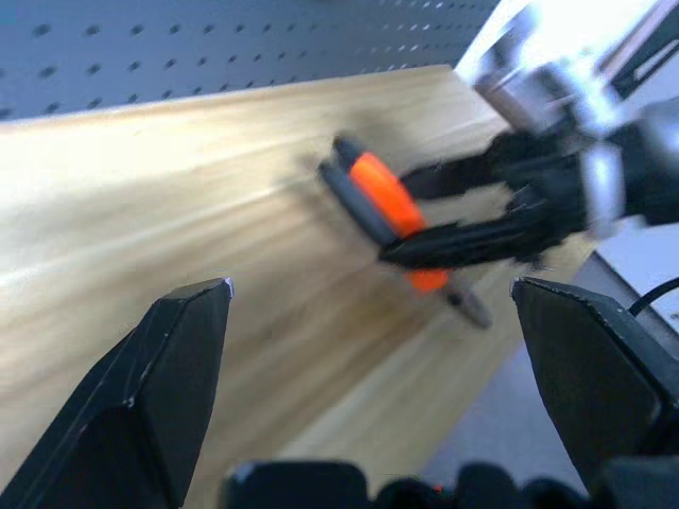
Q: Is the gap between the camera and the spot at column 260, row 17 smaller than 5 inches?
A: no
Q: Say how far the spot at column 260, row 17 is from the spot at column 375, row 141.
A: 5.3 inches
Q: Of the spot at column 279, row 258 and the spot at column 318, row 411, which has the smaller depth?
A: the spot at column 318, row 411
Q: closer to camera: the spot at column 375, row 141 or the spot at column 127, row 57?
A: the spot at column 127, row 57
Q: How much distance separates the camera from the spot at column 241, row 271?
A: 9.4 inches
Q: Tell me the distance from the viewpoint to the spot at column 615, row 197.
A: 7.5 inches
